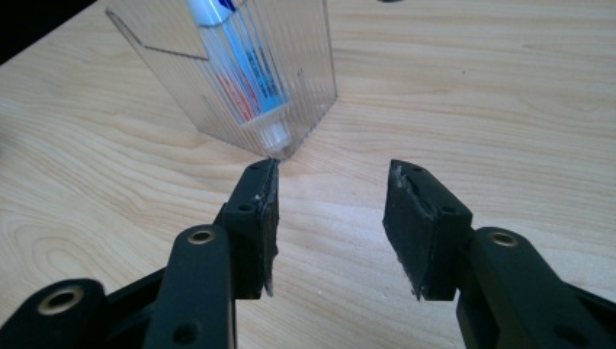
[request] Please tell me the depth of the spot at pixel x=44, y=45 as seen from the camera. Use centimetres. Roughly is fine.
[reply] 49 centimetres.
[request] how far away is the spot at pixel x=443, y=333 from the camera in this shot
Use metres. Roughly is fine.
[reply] 0.14 metres.
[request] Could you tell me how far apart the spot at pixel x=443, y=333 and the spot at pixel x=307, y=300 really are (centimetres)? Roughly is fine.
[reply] 7 centimetres.
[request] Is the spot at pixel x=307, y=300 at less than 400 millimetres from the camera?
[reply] Yes.
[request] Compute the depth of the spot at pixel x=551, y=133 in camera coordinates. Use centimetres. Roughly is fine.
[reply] 19 centimetres.
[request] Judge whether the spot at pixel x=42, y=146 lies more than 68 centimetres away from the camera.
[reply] No.
